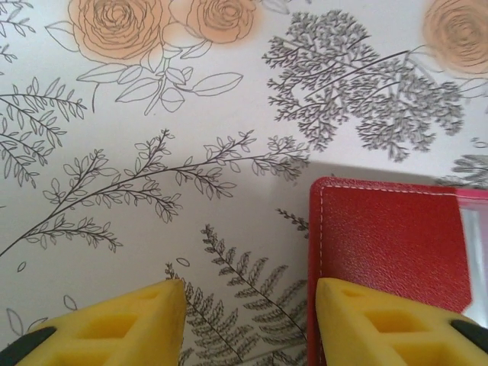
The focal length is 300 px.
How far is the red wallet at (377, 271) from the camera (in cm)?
11.1
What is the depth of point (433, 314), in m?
0.066
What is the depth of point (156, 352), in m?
0.065
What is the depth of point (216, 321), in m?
0.109
